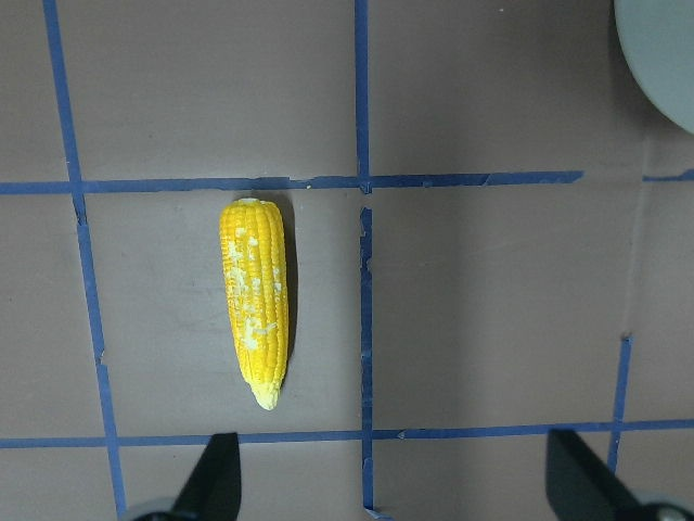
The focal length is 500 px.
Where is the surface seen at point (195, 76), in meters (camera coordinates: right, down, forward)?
(-0.122, -0.147, 0.397)

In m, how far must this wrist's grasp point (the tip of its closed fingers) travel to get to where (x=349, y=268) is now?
0.284

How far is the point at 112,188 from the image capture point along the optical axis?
0.416 m

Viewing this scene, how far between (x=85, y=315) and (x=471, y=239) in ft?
1.130

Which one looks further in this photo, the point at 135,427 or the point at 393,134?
the point at 135,427

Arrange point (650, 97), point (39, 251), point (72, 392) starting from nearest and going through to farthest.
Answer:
point (650, 97) → point (39, 251) → point (72, 392)

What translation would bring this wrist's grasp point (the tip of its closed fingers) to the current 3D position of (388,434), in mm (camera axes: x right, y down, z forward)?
(24, 106, 318)

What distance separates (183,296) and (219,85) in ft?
0.594

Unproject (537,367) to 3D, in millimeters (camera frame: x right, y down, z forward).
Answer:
(173, 97, 465)

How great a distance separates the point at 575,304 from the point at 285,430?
0.952 feet

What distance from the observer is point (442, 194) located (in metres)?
0.425

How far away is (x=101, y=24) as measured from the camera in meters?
0.386

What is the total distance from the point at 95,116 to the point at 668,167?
475 millimetres

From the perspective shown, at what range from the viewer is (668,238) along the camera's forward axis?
1.438 feet

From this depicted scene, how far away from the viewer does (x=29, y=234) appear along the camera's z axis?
0.424m

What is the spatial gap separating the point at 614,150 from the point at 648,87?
0.175ft

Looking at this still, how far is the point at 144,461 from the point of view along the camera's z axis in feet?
1.572

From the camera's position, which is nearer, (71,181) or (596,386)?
(71,181)

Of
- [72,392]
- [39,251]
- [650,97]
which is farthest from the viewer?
[72,392]

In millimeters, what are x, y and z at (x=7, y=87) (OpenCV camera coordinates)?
(-271, -138, 395)

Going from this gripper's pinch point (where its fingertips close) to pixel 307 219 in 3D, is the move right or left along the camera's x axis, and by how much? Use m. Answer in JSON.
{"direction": "left", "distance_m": 0.049}

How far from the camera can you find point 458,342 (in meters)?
0.457

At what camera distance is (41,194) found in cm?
41.6

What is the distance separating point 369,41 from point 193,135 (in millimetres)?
159

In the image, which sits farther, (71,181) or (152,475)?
(152,475)

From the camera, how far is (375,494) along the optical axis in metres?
0.494

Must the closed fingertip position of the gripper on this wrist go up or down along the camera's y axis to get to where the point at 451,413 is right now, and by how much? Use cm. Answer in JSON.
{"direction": "down", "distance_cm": 8.4}
